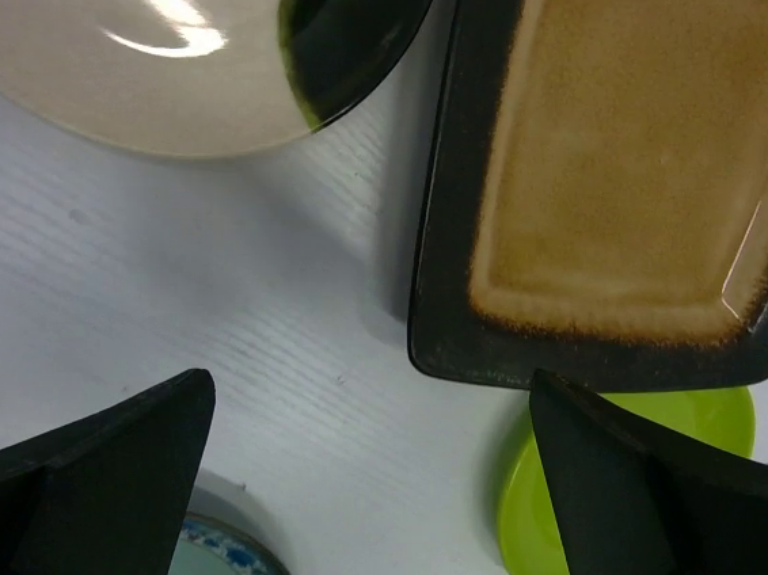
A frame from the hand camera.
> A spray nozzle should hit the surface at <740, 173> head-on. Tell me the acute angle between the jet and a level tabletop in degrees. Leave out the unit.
87
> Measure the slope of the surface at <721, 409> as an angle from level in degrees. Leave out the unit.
15
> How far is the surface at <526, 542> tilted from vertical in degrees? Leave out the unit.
79
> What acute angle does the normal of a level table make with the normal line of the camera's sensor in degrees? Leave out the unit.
24
